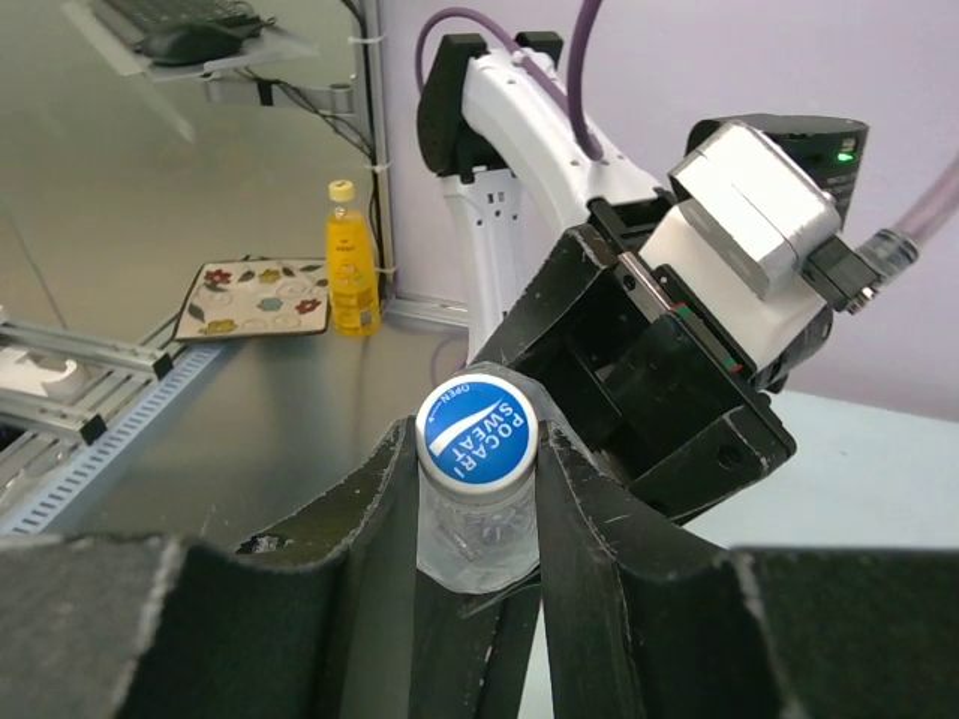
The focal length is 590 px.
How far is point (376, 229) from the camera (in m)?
0.868
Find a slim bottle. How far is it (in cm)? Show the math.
Location: (354, 295)
Edges: (326, 260), (373, 256)
Span in the image = √((373 − 326)² + (260 − 256)²) = 47 px
Real span ≈ 6.1 cm
Depth = focal length × real span ÷ span in the image = 590 × 6.1 ÷ 47 = 76.6 cm
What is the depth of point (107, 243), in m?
1.071
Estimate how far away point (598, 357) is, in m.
0.234
